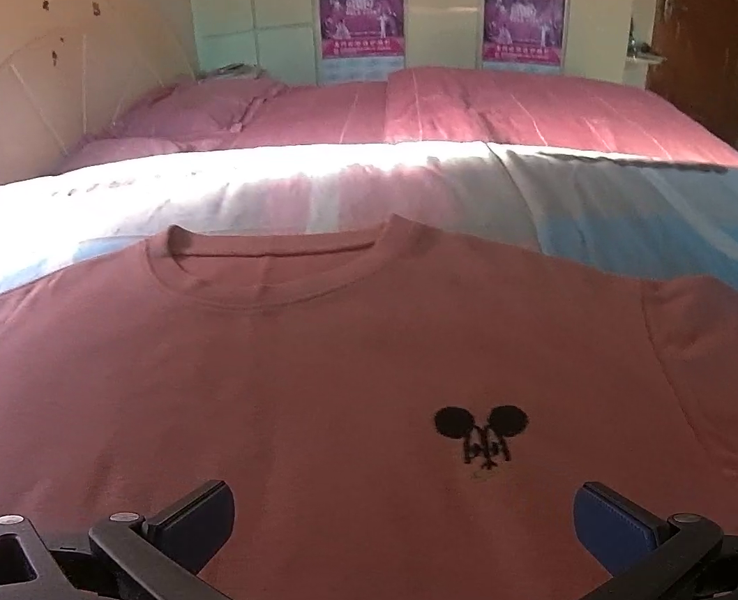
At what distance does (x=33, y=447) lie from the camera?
25.2 cm

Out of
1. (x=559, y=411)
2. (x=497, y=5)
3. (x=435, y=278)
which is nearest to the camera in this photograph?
(x=559, y=411)

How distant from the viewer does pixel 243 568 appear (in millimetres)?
202

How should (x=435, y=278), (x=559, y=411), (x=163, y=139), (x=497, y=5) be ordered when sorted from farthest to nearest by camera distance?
(x=497, y=5) → (x=163, y=139) → (x=435, y=278) → (x=559, y=411)

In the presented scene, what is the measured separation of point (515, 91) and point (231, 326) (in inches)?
57.62

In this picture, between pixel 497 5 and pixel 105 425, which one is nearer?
pixel 105 425

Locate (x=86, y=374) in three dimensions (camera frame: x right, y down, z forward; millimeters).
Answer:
(-185, 42, 301)

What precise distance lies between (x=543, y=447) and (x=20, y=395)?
0.327m

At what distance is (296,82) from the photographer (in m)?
2.298

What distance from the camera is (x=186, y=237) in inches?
16.50

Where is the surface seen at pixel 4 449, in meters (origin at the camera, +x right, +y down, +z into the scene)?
(-0.225, 0.081, 0.251)

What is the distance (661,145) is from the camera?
1.177 meters

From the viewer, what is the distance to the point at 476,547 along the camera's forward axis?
20.6 cm

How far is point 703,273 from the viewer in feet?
1.203

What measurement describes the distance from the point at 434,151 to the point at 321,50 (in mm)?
1982

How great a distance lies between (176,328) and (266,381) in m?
0.086

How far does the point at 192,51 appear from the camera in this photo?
6.923 ft

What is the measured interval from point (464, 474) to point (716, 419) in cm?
15.9

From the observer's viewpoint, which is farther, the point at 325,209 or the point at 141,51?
the point at 141,51

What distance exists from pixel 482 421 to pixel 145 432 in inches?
7.26

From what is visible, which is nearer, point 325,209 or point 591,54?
point 325,209

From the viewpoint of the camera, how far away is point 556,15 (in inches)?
81.73

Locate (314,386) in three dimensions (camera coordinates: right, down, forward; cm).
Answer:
(-3.0, 4.8, 28.7)
